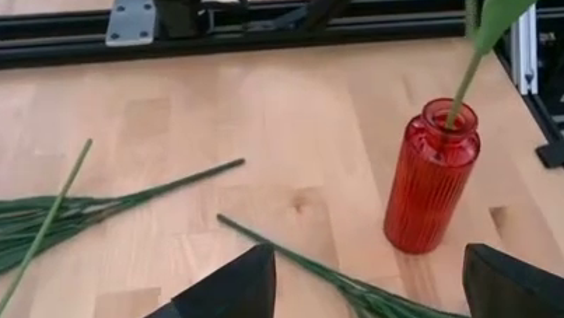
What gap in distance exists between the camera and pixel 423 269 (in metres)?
0.35

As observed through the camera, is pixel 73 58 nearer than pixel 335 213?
No

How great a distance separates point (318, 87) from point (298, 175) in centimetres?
12.3

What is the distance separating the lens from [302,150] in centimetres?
44.1

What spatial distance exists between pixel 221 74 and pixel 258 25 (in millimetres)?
76

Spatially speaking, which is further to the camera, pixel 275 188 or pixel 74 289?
pixel 275 188

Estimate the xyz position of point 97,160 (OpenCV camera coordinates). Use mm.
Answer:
(-171, 2, 444)

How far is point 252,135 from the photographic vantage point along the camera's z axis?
45.6 cm

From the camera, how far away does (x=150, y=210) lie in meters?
0.40

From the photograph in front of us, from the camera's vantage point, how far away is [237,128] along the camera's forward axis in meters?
0.46

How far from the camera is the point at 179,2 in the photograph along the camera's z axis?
49.8 cm

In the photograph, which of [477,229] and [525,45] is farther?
[525,45]

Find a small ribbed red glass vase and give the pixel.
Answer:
(430, 178)

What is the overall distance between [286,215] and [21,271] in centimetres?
20.6

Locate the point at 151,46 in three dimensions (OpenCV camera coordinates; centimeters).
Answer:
(-14.2, -12.3, 52.8)

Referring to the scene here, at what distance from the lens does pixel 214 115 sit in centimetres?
47.6

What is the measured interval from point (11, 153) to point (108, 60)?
0.15 meters

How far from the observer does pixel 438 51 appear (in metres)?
0.53
